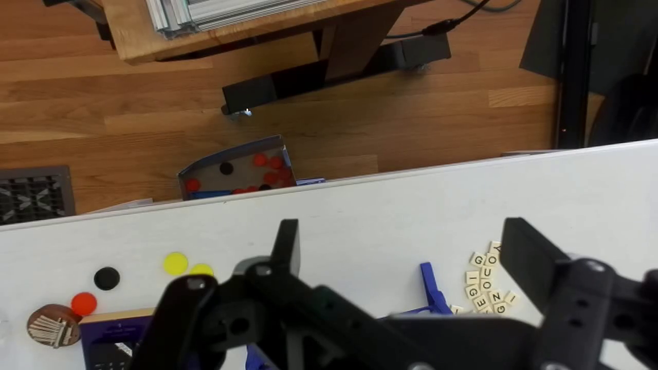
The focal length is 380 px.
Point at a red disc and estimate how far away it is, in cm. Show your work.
Position in the image: (83, 302)
Edges: (71, 304), (96, 304)
Span in pixels = 96 - 71 = 25 px
Actual span: about 3.4 cm
Depth = focal length * actual span / span in pixels = 380 * 3.4 / 25 = 51.7 cm
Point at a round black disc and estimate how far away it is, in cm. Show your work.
Position in the image: (106, 278)
Edges: (95, 284), (118, 273)
Span in pixels = sqrt((118 - 95)^2 + (284 - 273)^2) = 25 px
Actual span: about 3.6 cm
Depth = focal length * actual span / span in pixels = 380 * 3.6 / 25 = 54.7 cm
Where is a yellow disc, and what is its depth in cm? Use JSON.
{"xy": [175, 263], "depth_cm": 53.2}
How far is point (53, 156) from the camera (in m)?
1.15
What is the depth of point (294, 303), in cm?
9.3
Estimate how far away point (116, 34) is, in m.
0.49
